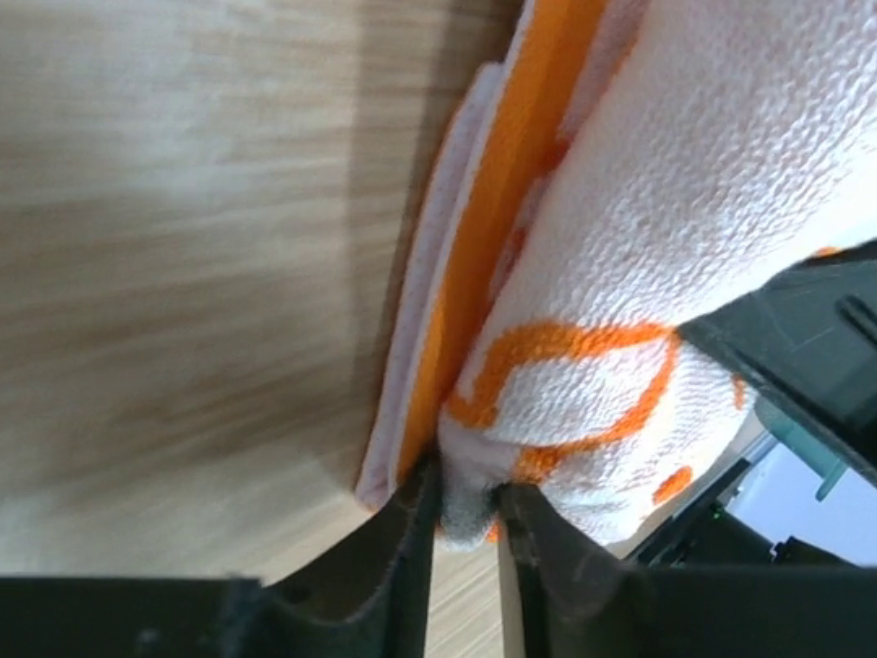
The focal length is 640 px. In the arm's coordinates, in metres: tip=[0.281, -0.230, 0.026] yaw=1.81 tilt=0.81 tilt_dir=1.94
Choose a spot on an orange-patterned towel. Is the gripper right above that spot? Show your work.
Orange-patterned towel: at (656, 153)
Where the gripper would land: (469, 471)
Gap right in the image ≈ 0.022 m
Gap up in the image ≈ 0.076 m
Image right, in the arm's axes = (cos(yaw), sin(yaw)) = (cos(1.81), sin(1.81)) = (-0.237, 0.972)
Image up, in the arm's axes = (-sin(yaw), cos(yaw)) = (-0.972, -0.237)
Move = gap right × image right + gap up × image up = 0.022 × (-0.237, 0.972) + 0.076 × (-0.972, -0.237) = (-0.079, 0.003) m
Target = tip + move = (0.281, -0.230) + (-0.079, 0.003) = (0.202, -0.227) m
Length of the move = √((-0.079)² + 0.003²) = 0.079 m
Lined up (within 0.02 m)? 0.079 ≥ 0.02, so no
